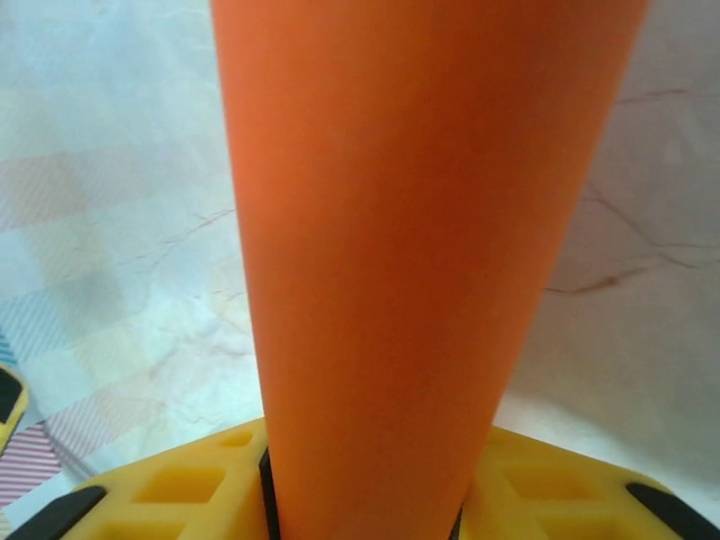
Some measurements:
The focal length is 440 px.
1. what is distance of the sheet at pixel (416, 203) to the camera
In inches, please. Format: JSON
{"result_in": 1.6}
2. From where the camera stands, is the point at (134, 407) or the point at (198, 315) closer? Format: JSON
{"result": "point at (198, 315)"}
3. Not the pixel distance, the real one: how far is the sheet at pixel (416, 203) from the point at (21, 239), in inches? Format: JSON
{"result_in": 15.0}
4. please estimate depth for the point at (650, 181)
In inches, please. Format: JSON
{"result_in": 2.8}
